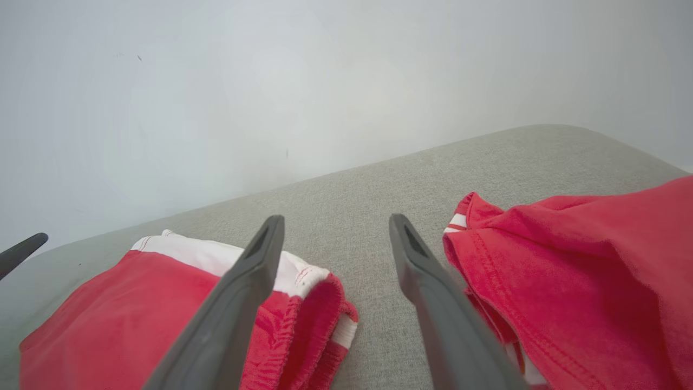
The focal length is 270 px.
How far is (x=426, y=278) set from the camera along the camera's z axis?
7.5cm

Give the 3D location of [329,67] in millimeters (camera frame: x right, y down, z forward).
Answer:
(-24, -201, 421)

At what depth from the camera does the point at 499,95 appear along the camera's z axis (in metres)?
0.427

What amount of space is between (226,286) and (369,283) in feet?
0.416

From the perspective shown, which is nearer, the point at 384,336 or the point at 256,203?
the point at 384,336

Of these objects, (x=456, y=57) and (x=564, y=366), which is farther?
(x=456, y=57)

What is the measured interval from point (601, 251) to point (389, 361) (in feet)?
0.362

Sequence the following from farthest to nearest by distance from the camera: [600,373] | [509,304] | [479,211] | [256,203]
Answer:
[256,203] > [479,211] > [509,304] > [600,373]

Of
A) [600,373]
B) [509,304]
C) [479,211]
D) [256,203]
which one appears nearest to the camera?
[600,373]

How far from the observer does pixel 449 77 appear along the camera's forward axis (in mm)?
424

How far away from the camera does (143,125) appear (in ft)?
1.515

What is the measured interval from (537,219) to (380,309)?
0.101 meters

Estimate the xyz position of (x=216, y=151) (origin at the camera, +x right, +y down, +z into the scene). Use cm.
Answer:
(-23.4, -7.8, 48.5)

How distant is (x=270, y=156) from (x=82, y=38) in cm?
34.2

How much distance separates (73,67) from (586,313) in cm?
68.1

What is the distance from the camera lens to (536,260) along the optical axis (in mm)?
129

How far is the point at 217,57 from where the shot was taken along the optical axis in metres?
0.414

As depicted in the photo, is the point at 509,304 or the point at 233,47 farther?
the point at 233,47

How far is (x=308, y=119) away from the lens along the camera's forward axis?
458mm

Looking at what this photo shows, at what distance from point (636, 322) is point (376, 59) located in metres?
0.418

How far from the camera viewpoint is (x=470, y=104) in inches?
17.37

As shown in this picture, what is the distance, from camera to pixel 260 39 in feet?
1.324

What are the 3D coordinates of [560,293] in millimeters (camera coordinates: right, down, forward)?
(97, 45, 117)
